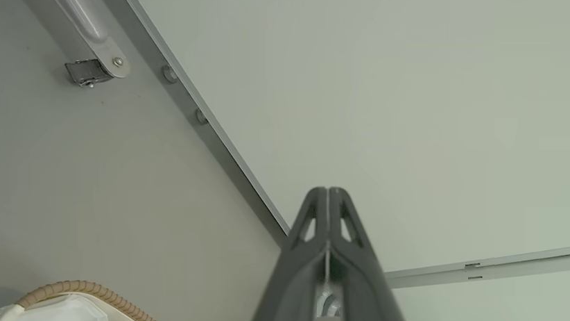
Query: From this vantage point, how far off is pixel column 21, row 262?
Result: 42.8 centimetres
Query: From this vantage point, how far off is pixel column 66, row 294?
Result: 33.4 centimetres
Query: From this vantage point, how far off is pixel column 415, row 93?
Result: 57.1 centimetres
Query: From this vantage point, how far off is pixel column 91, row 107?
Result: 56.9 centimetres
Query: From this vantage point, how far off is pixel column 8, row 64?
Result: 47.9 centimetres
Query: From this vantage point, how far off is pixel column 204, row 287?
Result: 66.8 centimetres
